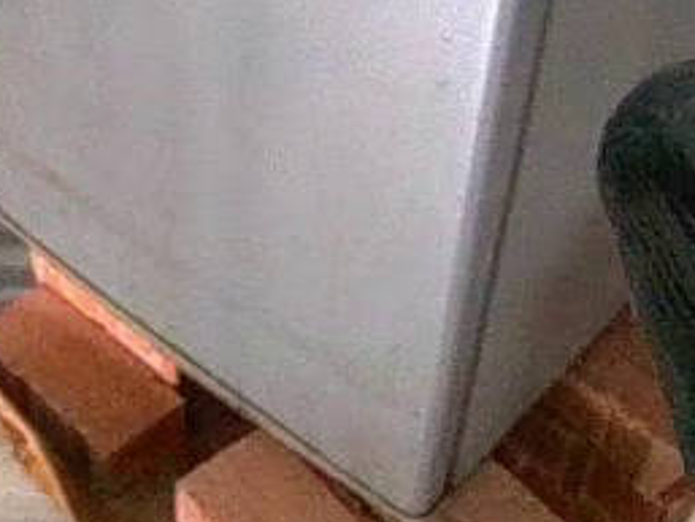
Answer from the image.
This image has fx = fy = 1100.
| distant one of the point at [488, 66], the point at [152, 17] | The point at [152, 17]. |
| sensor-to-point at [250, 328] distance | 72.0cm. |
| the point at [87, 304] to the point at [214, 1] depth separation | 42.0cm. |
| the point at [390, 342] depth | 63.2cm. |
| camera range to the point at [434, 50] | 50.1cm. |
| the point at [250, 328] to the point at [214, 1] dist | 23.3cm. |
